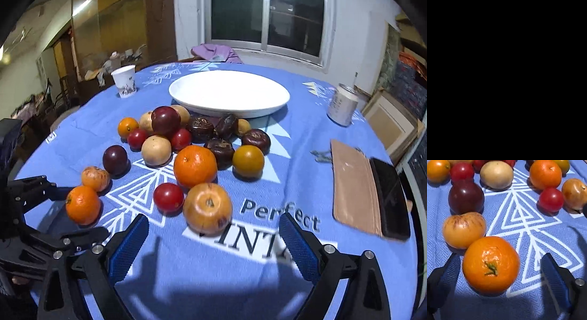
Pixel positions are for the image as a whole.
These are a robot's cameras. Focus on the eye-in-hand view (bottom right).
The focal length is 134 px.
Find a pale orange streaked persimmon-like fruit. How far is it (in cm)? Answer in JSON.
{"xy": [464, 229], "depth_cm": 10.4}
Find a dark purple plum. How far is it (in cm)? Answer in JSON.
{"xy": [466, 197], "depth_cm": 12.7}
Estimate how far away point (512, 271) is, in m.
0.090
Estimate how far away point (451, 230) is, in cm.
10.4
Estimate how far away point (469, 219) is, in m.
0.109
